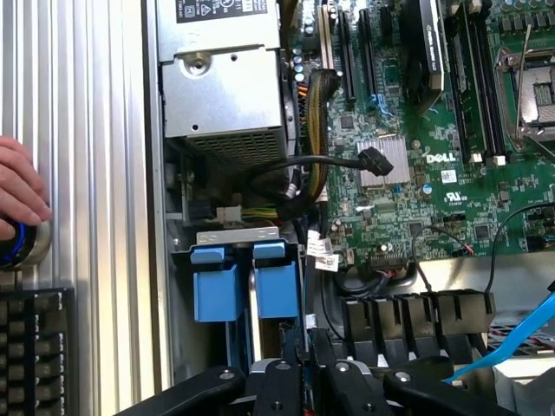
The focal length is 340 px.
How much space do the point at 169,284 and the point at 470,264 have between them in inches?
10.94

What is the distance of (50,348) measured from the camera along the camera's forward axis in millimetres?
306

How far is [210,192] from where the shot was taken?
0.23m

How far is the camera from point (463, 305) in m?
0.23

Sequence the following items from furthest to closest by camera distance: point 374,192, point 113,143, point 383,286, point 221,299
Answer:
point 113,143, point 374,192, point 383,286, point 221,299

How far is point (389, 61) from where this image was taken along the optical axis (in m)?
0.33

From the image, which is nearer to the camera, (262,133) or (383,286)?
(262,133)

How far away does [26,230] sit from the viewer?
0.33m

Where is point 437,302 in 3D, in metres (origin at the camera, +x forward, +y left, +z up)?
(0.231, -0.109, -0.062)

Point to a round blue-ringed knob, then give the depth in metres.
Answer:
(22, 247), 0.325 metres

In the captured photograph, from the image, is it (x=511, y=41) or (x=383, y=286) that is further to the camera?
(x=511, y=41)

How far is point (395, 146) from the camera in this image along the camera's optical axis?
1.006ft

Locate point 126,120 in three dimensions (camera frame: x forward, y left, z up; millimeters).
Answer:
(364, 162, 99)

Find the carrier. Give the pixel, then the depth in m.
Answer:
(245,282), 0.195 m

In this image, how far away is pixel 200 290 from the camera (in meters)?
0.18

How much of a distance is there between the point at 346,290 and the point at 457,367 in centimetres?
10.3

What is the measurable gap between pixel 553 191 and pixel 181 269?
1.077 feet

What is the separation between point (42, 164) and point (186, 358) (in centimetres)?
29.4

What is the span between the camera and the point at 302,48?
1.083 ft

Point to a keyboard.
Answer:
(35, 347)
